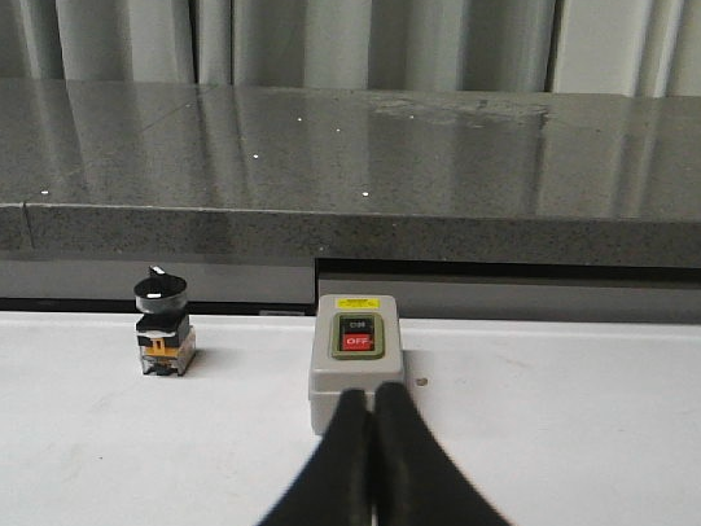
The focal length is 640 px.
Input: Need depth of the black-capped switch at x=166, y=334 from the camera.
Output: 44.1 centimeters
Input: Camera-to-surface at x=255, y=285 range?
Output: 53.7 centimeters
Input: Checking: how far is the surface at x=150, y=242 from the black-capped switch at x=166, y=334?
Output: 10.1 centimeters
Input: Distance from camera to the surface at x=394, y=39: does it exceed 60 centimeters? Return a boolean.
Output: true
